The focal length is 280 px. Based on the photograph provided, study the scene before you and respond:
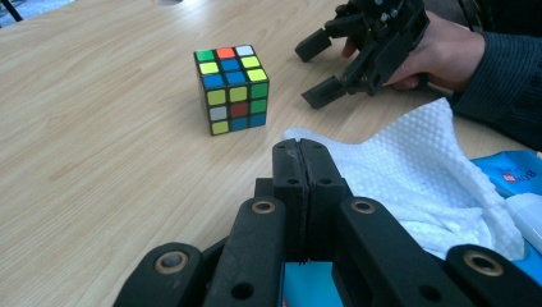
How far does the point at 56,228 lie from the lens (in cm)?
20.5

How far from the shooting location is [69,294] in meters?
0.180

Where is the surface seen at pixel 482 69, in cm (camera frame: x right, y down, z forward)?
(20.3, -8.1, 26.4)

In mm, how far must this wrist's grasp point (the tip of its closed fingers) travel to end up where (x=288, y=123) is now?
175

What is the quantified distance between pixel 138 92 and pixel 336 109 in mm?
214

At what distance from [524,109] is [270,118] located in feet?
0.823

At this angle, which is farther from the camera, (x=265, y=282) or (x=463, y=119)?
(x=463, y=119)

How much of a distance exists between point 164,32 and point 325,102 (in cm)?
23.8

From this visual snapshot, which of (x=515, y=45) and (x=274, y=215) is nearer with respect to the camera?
(x=274, y=215)

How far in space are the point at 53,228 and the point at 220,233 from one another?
124 millimetres

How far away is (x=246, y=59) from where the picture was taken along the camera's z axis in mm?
250

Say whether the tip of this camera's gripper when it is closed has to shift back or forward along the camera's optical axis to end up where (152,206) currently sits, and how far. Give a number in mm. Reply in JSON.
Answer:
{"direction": "forward", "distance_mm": 107}

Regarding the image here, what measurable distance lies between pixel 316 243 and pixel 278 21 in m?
0.387

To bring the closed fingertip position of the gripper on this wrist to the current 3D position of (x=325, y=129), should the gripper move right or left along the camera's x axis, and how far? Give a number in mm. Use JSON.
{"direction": "right", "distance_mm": 45}

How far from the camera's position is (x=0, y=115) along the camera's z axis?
0.865ft

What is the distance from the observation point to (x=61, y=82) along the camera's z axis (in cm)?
29.7

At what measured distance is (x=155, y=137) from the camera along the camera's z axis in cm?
26.1

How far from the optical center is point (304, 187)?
0.270 ft

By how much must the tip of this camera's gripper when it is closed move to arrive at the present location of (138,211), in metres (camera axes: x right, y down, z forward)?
(-0.114, 0.038, 0.104)

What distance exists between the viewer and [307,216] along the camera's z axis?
84 mm

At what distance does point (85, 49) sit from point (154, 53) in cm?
8.2

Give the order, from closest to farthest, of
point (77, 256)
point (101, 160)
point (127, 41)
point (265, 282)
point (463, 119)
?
1. point (265, 282)
2. point (77, 256)
3. point (101, 160)
4. point (463, 119)
5. point (127, 41)

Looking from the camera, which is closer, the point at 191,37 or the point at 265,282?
the point at 265,282

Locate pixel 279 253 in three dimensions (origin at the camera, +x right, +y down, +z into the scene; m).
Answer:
(0.002, 0.021, 0.058)

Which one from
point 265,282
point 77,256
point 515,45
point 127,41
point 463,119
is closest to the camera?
point 265,282

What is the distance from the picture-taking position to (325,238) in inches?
3.28

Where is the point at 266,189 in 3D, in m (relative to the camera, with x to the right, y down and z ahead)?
(-0.002, 0.012, 0.093)
